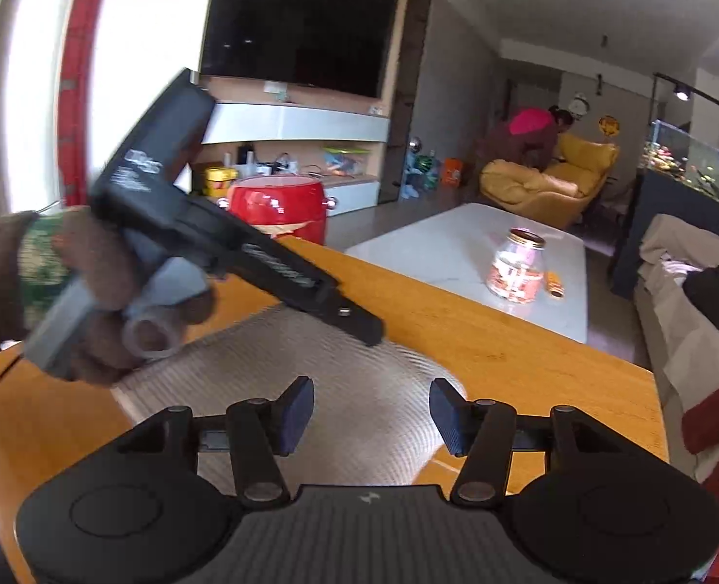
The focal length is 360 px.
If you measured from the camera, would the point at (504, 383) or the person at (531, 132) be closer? The point at (504, 383).
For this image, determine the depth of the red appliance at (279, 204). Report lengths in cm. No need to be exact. 80 cm.
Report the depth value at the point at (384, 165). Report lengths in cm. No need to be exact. 289 cm.
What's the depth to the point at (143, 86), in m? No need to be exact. 1.14 m.
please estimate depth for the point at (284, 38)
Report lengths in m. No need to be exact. 1.66 m.
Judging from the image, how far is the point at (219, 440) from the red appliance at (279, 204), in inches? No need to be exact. 30 in.
